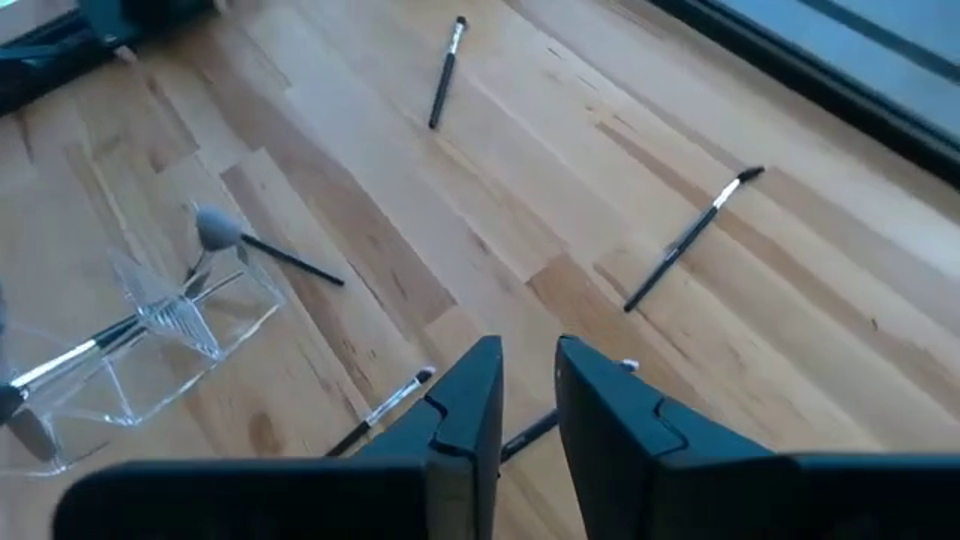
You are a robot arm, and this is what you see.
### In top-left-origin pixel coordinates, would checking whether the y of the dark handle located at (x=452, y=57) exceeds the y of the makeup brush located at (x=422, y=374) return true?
no

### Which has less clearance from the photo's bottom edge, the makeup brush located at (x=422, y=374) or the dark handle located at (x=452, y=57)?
the makeup brush

